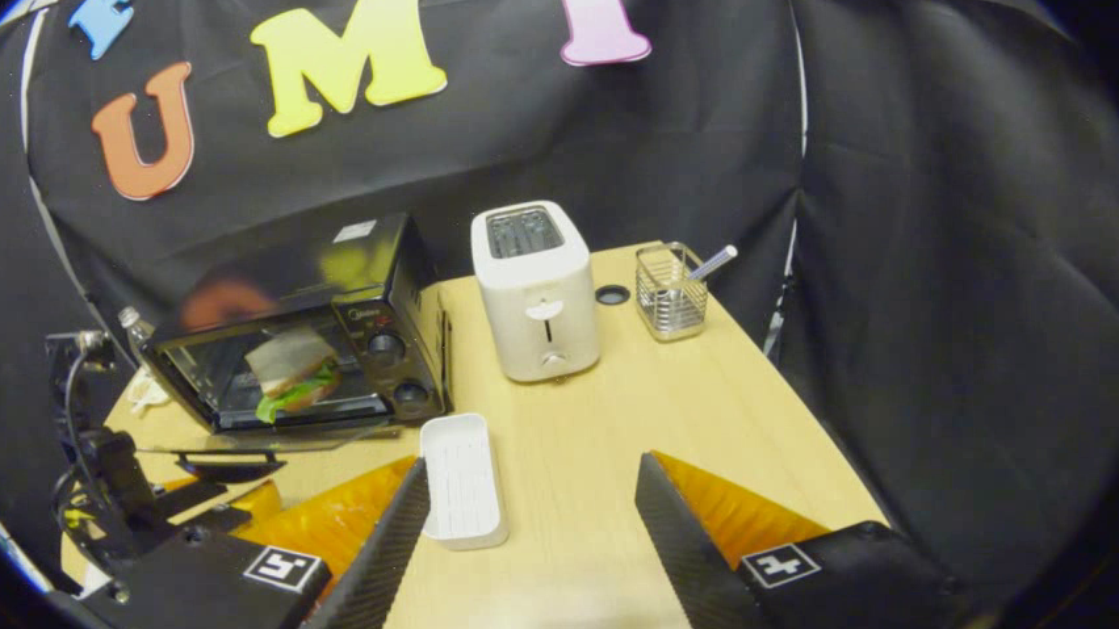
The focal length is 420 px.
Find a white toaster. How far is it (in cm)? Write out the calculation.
Pixel: (531, 255)
Edge pixels: (484, 302), (591, 278)
Apparent size = √((591 − 484)² + (302 − 278)²) = 110 px
True size ≈ 11.7 cm
Depth = focal length × true size ÷ apparent size = 420 × 11.7 ÷ 110 = 44.7 cm
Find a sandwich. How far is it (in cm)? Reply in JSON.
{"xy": [292, 360], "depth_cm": 46.2}
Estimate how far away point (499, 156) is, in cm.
73.4
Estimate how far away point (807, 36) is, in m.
0.526
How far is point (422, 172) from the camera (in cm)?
73.8
